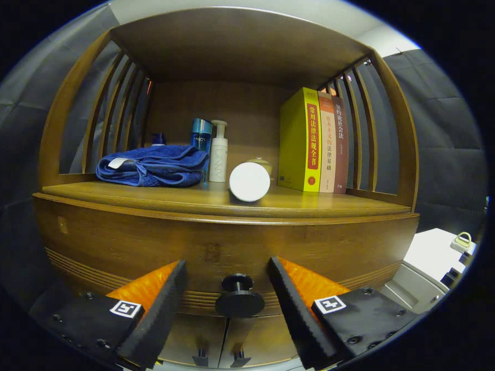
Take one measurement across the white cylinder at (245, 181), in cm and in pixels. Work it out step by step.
Real size: about 4.0 cm
Opposite edges: (229, 181), (269, 181)
Apparent size = 269 - 229 = 40 px
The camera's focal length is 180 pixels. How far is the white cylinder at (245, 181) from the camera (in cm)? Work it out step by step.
Depth = focal length * real size / apparent size = 180 * 4.0 / 40 = 18.0 cm
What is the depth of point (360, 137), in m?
0.313
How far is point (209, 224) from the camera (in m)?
0.146
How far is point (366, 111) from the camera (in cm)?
26.9
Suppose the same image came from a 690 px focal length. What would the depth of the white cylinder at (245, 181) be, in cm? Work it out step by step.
Depth = focal length * real size / apparent size = 690 * 4.0 / 40 = 69.0 cm
